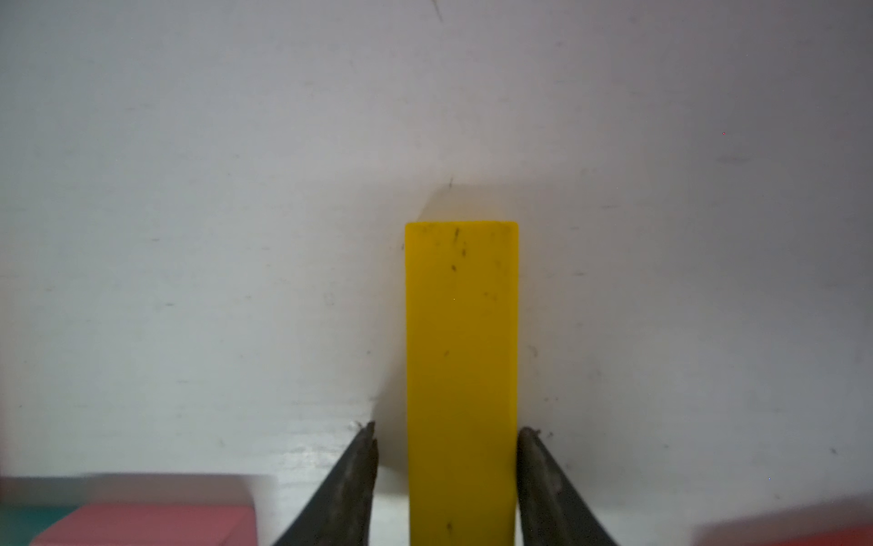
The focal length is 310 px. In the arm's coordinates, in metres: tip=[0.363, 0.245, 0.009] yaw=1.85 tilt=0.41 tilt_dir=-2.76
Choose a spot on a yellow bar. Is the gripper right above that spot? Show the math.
Yellow bar: pixel (462, 369)
Spot straight below the gripper: (452, 449)
Offset right in the picture ≈ 0.003 m
Offset up in the picture ≈ 0.028 m
Picture right, in the arm's axes = (cos(yaw), sin(yaw)) = (cos(1.85), sin(1.85)) = (-0.276, 0.961)
Picture up, in the arm's axes = (-sin(yaw), cos(yaw)) = (-0.961, -0.276)
Move = offset right * picture right + offset up * picture up = 0.003 * (-0.276, 0.961) + 0.028 * (-0.961, -0.276) = (-0.028, -0.005) m
New position = tip + move = (0.363, 0.245) + (-0.028, -0.005) = (0.335, 0.240) m
Distance to move = sqrt((-0.028)^2 + (-0.005)^2) = 0.028 m
Lined up (within 0.02 m)? 0.028 >= 0.02, so no
